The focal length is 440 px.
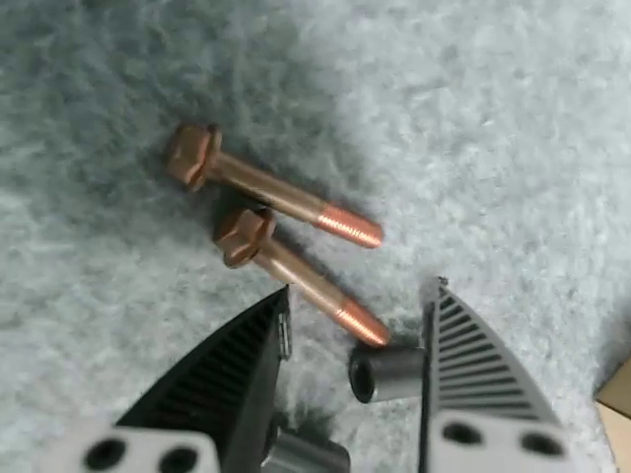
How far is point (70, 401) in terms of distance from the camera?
0.124 metres

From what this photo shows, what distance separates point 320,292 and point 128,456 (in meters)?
0.081

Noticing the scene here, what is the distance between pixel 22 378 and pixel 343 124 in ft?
0.392

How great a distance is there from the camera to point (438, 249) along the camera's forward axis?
0.565 ft

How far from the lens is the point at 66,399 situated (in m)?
0.124

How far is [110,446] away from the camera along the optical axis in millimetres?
73

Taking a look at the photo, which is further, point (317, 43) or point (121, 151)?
point (317, 43)

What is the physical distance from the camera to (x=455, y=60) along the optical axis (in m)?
0.165

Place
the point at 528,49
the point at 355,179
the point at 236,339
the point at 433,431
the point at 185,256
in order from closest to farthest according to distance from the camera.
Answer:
1. the point at 433,431
2. the point at 236,339
3. the point at 185,256
4. the point at 355,179
5. the point at 528,49

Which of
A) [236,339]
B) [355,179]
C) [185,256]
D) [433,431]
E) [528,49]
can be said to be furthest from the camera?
[528,49]

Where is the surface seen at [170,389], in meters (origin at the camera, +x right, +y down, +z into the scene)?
(-0.030, 0.031, 0.091)

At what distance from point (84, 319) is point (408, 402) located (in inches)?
4.76

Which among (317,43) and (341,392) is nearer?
(317,43)

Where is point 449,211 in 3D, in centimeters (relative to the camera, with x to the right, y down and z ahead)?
(5.2, -1.0, 17.2)

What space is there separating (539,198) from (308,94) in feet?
0.379

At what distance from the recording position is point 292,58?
0.454 ft

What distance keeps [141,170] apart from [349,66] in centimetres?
7.4

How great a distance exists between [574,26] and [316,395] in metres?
0.187

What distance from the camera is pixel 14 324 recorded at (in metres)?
0.116

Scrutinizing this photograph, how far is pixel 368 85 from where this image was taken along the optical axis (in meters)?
0.151

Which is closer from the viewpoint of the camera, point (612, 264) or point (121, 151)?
point (121, 151)

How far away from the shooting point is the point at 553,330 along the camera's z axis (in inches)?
8.18

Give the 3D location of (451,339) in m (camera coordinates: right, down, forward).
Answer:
(0.030, 0.023, 0.099)
